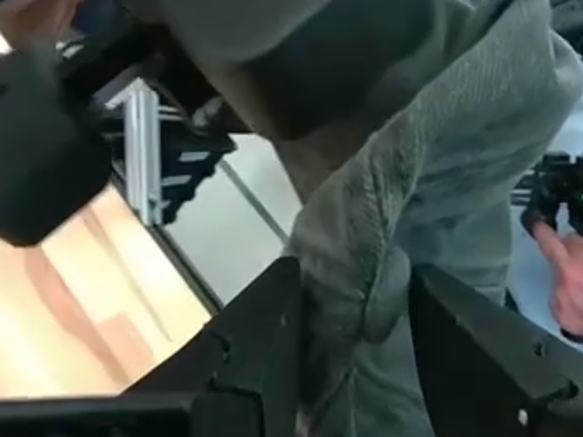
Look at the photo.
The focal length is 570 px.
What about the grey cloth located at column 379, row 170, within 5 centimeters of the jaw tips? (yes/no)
Yes.

